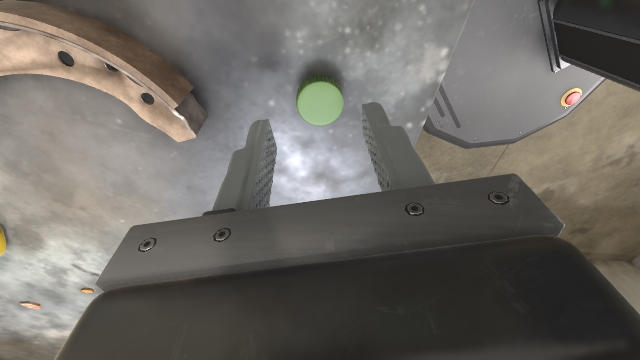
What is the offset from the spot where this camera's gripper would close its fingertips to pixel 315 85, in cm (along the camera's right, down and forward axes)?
(-0.1, -2.9, 1.5)

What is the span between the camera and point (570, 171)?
119.1 cm

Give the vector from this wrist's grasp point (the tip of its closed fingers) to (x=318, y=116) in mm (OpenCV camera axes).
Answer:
(0, -12, 29)

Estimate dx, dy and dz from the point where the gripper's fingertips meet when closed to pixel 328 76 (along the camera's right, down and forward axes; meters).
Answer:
(0.007, -0.038, 0.025)

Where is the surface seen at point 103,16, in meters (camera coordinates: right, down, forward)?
(-0.124, -0.093, 0.161)

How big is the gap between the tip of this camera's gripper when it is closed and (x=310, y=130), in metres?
0.05

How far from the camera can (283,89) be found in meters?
0.19

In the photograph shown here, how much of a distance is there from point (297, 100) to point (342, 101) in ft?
0.10

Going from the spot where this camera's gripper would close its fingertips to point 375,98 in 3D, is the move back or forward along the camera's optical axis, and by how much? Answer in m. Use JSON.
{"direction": "forward", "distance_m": 0.037}

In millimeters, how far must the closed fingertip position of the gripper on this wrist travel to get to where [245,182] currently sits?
65

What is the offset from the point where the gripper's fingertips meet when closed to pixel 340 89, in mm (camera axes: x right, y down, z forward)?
(15, -29, 23)

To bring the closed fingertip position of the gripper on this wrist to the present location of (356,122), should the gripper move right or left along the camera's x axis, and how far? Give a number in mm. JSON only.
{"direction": "right", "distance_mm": 29}

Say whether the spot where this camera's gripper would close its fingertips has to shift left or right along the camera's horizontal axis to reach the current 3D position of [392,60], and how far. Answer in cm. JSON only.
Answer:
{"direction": "right", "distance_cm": 4.9}

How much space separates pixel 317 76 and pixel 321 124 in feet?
0.10

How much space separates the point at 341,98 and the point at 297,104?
0.03 m

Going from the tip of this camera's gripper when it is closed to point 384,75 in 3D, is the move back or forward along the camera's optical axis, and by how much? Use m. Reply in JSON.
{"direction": "forward", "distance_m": 0.027}

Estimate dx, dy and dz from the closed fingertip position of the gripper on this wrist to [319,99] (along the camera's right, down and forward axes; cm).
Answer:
(0.1, -2.2, 2.1)

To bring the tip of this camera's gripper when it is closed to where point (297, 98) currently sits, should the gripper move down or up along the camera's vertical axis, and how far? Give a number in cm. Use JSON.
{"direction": "up", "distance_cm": 2.2}

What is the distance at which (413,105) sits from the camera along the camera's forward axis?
20.3 cm

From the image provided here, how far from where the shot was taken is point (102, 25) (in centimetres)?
15.9
